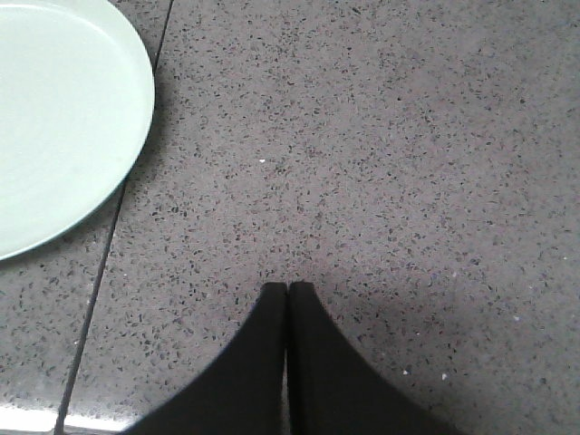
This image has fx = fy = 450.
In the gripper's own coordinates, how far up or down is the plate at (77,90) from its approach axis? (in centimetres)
The up/down move of the end effector in its own frame that lines it up with the plate at (77,90) is 3.8 centimetres up.
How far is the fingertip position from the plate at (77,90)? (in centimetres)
The distance separating the plate at (77,90) from the fingertips is 20.7 centimetres.
